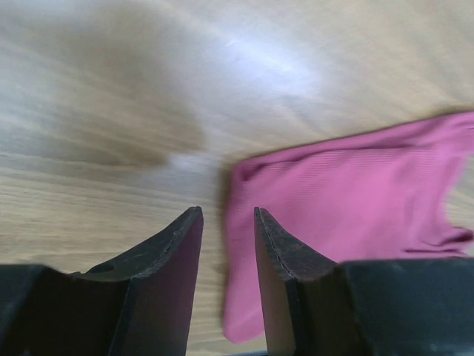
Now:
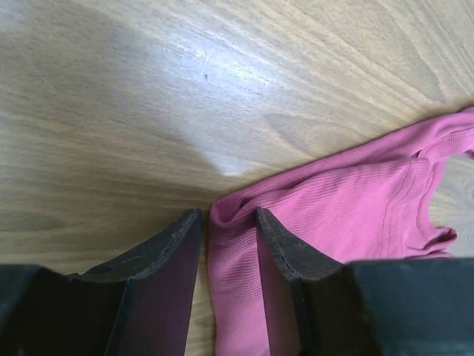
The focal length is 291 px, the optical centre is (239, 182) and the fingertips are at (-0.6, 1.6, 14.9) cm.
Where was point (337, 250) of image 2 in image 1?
[341, 223]
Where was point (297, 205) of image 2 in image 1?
[304, 175]
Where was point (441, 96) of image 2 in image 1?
[459, 94]
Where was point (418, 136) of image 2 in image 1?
[432, 129]
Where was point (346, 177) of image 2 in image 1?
[352, 156]
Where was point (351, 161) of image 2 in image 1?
[360, 144]
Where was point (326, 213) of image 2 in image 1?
[332, 187]
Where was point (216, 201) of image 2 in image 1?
[236, 163]
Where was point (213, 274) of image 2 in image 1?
[229, 224]
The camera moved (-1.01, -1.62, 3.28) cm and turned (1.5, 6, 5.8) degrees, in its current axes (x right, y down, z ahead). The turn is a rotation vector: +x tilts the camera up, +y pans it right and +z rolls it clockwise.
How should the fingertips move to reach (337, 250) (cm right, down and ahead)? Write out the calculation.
In image 1: (341, 223)
Lens distortion: small
With the camera's turn undone = (341, 223) rotated by (-1.5, -6, -5.8) degrees = (312, 221)
Parallax in y = 221 − 250 = -29 px
Pixels from centre = 221 − 182 = 39 px
Depth = (focal length × move down − pixels from centre × move ahead) ÷ parallax = (291 × (-1.62) − 39 × 3.28) ÷ (-29) = (-471.42 − 127.92) ÷ (-29) = -599.34 ÷ (-29) = 20.7 cm
Right of the camera = (x − centre x) × depth ÷ focal length = (337 − 239) × 20.7 ÷ 291 = 7.0 cm
Down from the camera = (y − centre y) × depth ÷ focal length = (250 − 182) × 20.7 ÷ 291 = 4.8 cm
From the fingertips = (right, down, depth) − fingertips = (7.0, 4.8, 20.7) − (-0.6, 1.6, 14.9) = (7.6, 3.2, 5.8) cm
Between the fingers? no
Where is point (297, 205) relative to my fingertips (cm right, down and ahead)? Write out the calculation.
In image 1: (304, 175)
Lens distortion: small
With the camera's turn undone = (304, 175) rotated by (-1.5, -6, -5.8) degrees = (272, 178)
Parallax in y = 178 − 205 = -27 px
Pixels from centre = 178 − 182 = -4 px
Depth = (focal length × move down − pixels from centre × move ahead) ÷ parallax = (291 × (-1.62) − (-4) × 3.28) ÷ (-27) = (-471.42 − (-13.12)) ÷ (-27) = -458.3 ÷ (-27) = 17.0 cm
Right of the camera = (x − centre x) × depth ÷ focal length = (297 − 239) × 17.0 ÷ 291 = 3.4 cm
Down from the camera = (y − centre y) × depth ÷ focal length = (205 − 182) × 17.0 ÷ 291 = 1.3 cm
From the fingertips = (right, down, depth) − fingertips = (3.4, 1.3, 17.0) − (-0.6, 1.6, 14.9) = (4.0, -0.3, 2.1) cm
Between the fingers? maybe
